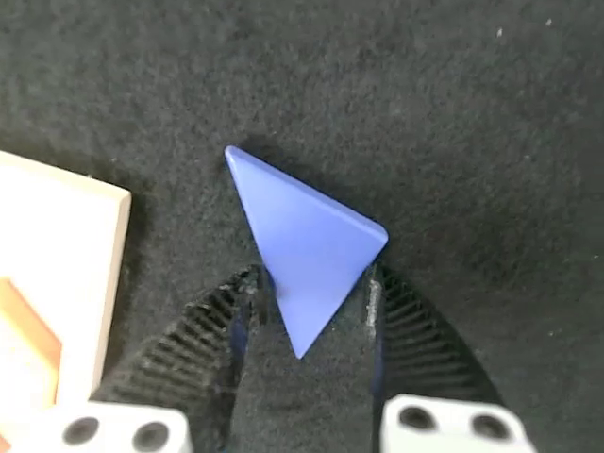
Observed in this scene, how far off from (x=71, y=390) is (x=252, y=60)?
118 mm

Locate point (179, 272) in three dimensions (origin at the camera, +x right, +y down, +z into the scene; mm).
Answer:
(-35, 16, 129)

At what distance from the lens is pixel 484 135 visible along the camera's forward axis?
113 mm

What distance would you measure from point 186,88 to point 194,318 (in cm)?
5.7

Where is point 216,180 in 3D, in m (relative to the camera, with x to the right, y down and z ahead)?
(-0.022, -0.011, 0.118)

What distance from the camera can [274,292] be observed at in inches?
5.04

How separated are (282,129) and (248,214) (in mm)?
24

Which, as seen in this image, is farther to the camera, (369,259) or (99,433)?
(369,259)

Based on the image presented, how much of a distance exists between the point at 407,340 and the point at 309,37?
0.07 meters

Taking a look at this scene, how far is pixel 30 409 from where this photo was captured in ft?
0.47

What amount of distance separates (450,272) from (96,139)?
0.11m

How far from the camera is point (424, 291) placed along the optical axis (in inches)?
5.16

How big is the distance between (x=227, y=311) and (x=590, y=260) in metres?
0.11

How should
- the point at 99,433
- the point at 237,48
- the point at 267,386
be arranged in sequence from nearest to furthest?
the point at 99,433
the point at 237,48
the point at 267,386

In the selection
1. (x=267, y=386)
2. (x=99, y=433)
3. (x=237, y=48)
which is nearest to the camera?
(x=99, y=433)

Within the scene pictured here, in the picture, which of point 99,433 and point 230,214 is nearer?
point 99,433

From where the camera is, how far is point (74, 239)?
0.12 meters

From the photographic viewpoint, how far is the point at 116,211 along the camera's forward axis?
0.378 feet

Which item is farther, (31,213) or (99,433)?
(31,213)

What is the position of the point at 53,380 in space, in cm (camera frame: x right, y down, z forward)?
(-7.8, 5.1, 13.7)

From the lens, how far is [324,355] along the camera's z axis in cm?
14.1

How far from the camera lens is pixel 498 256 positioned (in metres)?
0.13

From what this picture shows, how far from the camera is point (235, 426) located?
6.00 inches
